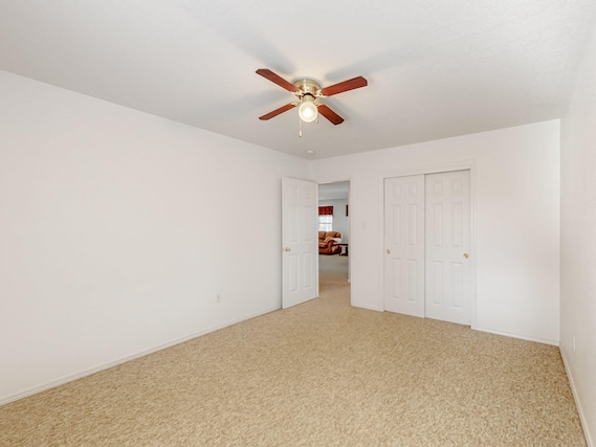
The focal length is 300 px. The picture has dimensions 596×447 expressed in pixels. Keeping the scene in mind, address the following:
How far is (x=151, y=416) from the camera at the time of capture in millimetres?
2020

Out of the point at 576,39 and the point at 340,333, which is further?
the point at 340,333

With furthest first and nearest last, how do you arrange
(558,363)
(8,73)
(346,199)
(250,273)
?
(346,199) > (250,273) > (558,363) > (8,73)

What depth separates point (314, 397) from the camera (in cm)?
225

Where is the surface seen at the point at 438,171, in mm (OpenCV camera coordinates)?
(1843, -690, 3970)

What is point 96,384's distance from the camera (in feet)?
7.83

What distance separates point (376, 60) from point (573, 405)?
2777 millimetres

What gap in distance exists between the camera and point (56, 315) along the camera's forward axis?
7.76ft

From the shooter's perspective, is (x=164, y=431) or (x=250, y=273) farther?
(x=250, y=273)

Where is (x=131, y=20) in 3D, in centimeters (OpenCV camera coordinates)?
(-92, -112, 161)

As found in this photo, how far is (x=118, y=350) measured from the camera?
2752 millimetres

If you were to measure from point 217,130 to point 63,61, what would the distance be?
166 centimetres

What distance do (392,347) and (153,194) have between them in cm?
297

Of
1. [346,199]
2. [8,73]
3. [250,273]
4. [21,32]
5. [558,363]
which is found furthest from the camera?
[346,199]

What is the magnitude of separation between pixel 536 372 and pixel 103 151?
432cm

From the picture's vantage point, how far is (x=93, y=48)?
6.12 feet

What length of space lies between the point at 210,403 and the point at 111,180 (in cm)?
212

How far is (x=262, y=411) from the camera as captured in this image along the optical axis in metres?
2.08

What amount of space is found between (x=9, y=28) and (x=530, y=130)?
454 centimetres

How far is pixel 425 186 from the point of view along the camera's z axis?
417 centimetres

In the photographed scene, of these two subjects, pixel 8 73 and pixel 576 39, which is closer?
pixel 576 39

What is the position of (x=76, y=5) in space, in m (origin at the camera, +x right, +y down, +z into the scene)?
(-1.14, -1.12, 1.49)

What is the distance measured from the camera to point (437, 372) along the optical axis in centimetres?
264
